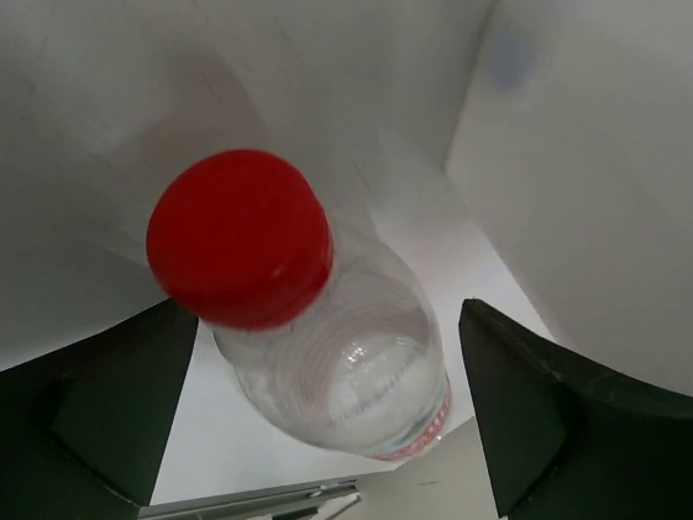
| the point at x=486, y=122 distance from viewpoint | 141 mm |
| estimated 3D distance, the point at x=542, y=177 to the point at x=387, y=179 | 48 mm |
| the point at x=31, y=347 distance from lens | 132 mm |
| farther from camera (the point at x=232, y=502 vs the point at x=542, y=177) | the point at x=232, y=502 |
